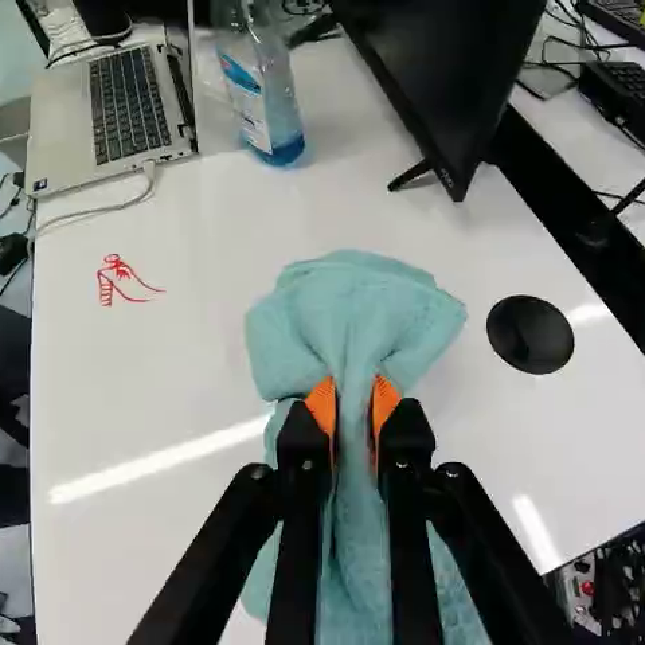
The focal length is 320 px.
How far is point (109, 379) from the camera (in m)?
0.322
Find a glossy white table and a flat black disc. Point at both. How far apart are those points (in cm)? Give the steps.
Glossy white table: at (178, 389), depth ≈ 31.8 cm
Flat black disc: at (531, 335), depth ≈ 33.6 cm
Gap in the image plane ≈ 36.4 cm
Depth gap = 33.6 − 31.8 = 1.8 cm
Distance = √(gap in the image plane² + depth gap²) = √(36.4² + 1.8²) = 36.4 cm
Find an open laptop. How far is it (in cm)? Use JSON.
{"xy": [109, 114], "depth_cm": 46.4}
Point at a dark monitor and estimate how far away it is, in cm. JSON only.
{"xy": [437, 66], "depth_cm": 31.4}
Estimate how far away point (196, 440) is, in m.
0.299
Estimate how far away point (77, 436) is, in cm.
30.1
